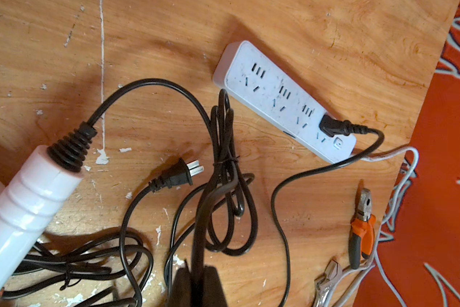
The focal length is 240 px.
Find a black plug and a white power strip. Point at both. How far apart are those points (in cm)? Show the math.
Black plug: pixel (333, 126), depth: about 28.1 cm
White power strip: pixel (248, 75), depth: about 22.8 cm
Offset across the image: about 11.7 cm
Depth offset = 28.1 - 22.8 = 5.3 cm
Distance = sqrt(offset across the image^2 + depth offset^2) = sqrt(11.7^2 + 5.3^2) = 12.8 cm
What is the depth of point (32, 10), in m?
0.167
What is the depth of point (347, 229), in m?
0.437
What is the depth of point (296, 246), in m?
0.377
